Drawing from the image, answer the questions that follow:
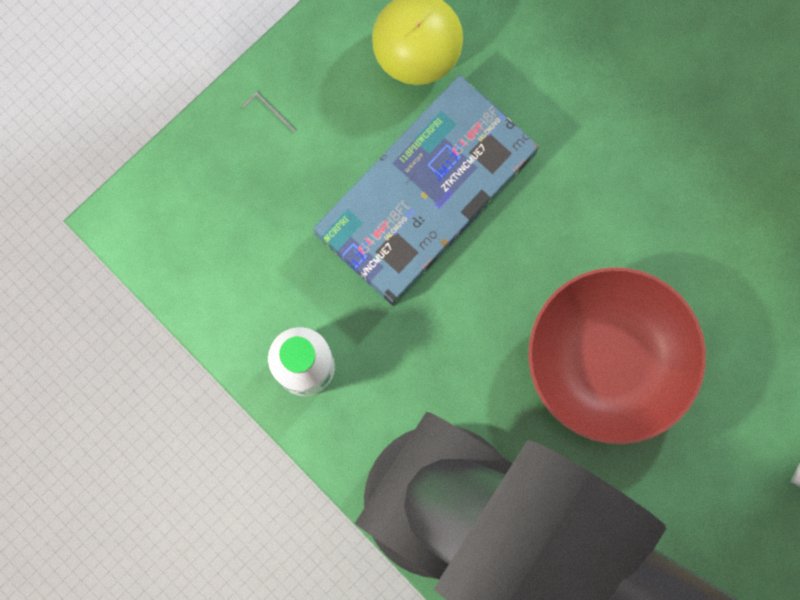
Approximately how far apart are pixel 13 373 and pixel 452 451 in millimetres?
1100

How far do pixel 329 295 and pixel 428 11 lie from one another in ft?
0.879

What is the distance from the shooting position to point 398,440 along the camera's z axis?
4.424 feet

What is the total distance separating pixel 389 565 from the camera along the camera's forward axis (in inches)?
83.88

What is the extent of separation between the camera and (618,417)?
4.499 feet

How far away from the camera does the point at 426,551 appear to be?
122.2 cm

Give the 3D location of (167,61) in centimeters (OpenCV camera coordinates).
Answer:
(-33.5, -34.3, 222.7)

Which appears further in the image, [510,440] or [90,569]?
[90,569]

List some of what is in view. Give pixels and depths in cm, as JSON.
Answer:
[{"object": "bottle", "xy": [301, 361], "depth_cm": 127.6}, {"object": "box", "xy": [426, 190], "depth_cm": 137.6}]

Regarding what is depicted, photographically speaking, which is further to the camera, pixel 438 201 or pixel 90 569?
pixel 90 569

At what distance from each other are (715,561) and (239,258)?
0.504 metres

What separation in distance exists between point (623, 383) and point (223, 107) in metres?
0.443

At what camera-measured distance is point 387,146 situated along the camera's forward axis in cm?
141.8

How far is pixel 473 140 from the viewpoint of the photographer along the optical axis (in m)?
1.382

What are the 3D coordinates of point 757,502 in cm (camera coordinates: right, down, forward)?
(31.8, 18.0, 137.5)

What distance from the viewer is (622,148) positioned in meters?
1.418

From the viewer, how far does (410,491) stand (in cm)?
122.2

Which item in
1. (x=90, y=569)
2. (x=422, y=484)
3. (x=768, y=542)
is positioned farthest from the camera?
(x=90, y=569)
